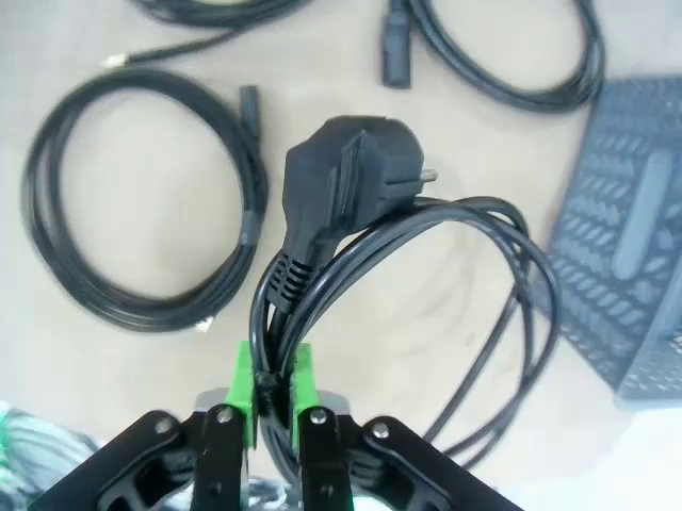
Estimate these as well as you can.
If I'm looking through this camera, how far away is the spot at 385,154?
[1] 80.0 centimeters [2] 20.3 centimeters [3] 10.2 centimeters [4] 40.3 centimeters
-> [3]
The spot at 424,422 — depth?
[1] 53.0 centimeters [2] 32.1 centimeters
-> [2]
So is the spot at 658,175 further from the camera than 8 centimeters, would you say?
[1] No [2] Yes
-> [2]
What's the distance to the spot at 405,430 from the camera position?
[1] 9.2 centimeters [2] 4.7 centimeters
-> [1]
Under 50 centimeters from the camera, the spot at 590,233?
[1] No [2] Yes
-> [2]
